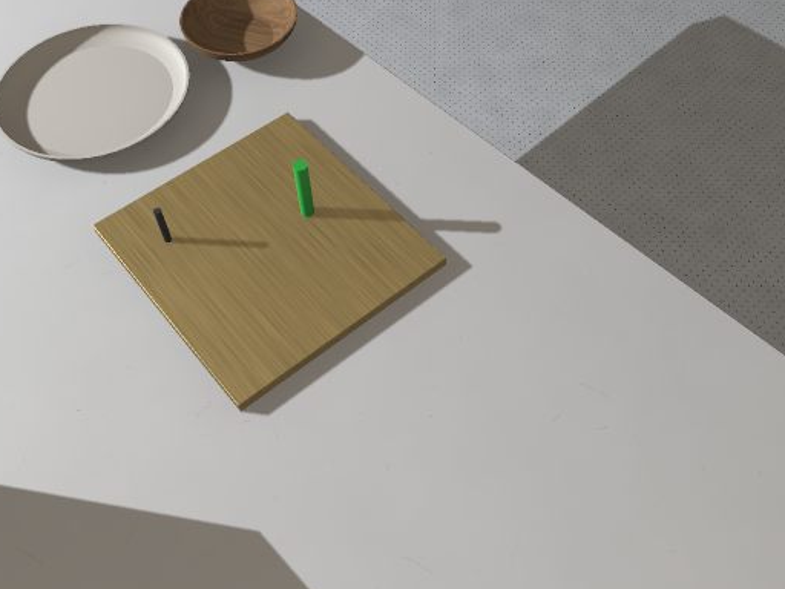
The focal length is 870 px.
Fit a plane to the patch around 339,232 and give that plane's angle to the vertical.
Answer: 90 deg
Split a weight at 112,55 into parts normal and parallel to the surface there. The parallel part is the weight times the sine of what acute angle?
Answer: 0 deg
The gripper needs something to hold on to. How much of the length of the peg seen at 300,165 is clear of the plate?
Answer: 0.051m
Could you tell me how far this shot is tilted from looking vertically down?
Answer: 33 deg
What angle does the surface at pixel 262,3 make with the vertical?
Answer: 49 deg
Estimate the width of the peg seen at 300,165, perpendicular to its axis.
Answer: 0.010m
